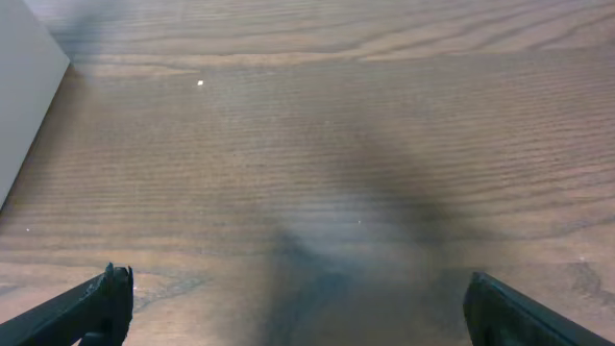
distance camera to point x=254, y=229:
21.1 centimetres
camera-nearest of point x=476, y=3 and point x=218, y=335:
Point x=218, y=335
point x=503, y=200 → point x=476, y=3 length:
21.7 centimetres
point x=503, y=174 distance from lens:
22.5 centimetres
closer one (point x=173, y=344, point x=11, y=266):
Point x=173, y=344
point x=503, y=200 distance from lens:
21.5 centimetres
